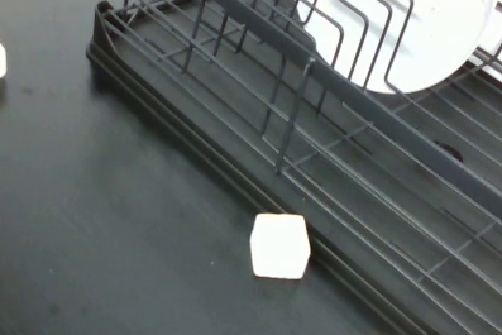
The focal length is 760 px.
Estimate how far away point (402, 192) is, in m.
0.605
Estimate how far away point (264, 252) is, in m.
0.525
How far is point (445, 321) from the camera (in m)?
0.515
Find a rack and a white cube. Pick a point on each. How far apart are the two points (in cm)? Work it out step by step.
Rack: at (463, 210), depth ~ 60.6 cm
White cube: at (280, 242), depth ~ 52.1 cm
Gap across the image ~ 15.3 cm
Depth gap = 60.6 - 52.1 = 8.5 cm
Straight-line distance = sqrt(gap across the image**2 + depth gap**2) = sqrt(15.3**2 + 8.5**2) = 17.5 cm
